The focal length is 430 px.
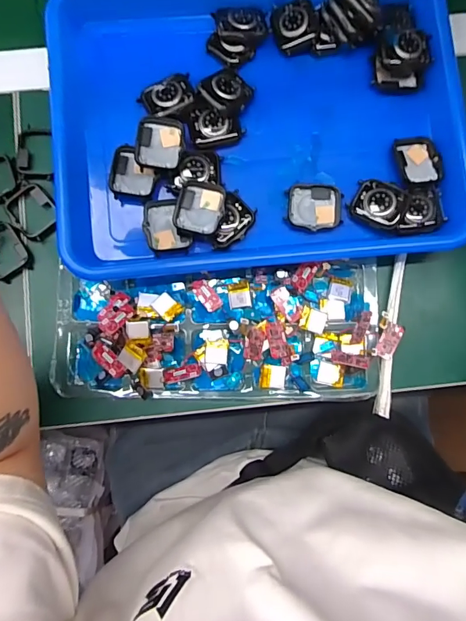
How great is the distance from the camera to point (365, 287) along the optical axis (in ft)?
1.166

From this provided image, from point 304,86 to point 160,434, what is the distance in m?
0.399

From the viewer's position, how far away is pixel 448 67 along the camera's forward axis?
0.352m

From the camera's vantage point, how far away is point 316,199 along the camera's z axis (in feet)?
1.162

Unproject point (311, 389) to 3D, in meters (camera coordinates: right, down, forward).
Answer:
(0.063, 0.063, 0.348)

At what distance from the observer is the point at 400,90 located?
0.365 metres

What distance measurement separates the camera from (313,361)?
358mm

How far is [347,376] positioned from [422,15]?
1.020 ft

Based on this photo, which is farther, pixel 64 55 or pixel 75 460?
pixel 75 460

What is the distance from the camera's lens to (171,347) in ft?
1.127

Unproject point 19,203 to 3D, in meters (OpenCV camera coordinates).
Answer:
(-0.181, -0.091, 0.366)

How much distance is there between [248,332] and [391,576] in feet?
0.600

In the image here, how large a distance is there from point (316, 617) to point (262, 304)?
214 mm

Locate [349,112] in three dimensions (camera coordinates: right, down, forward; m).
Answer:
(0.097, -0.165, 0.359)

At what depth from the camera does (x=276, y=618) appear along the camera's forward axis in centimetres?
23.6

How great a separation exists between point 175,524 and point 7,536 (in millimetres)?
176

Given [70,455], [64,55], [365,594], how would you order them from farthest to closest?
1. [70,455]
2. [64,55]
3. [365,594]

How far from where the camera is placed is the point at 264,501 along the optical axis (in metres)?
0.331

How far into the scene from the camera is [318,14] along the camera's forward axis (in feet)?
1.170

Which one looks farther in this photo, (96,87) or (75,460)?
(75,460)

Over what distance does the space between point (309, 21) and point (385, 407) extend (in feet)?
1.054

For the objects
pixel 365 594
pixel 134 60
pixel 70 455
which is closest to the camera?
pixel 365 594

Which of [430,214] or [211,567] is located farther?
[430,214]
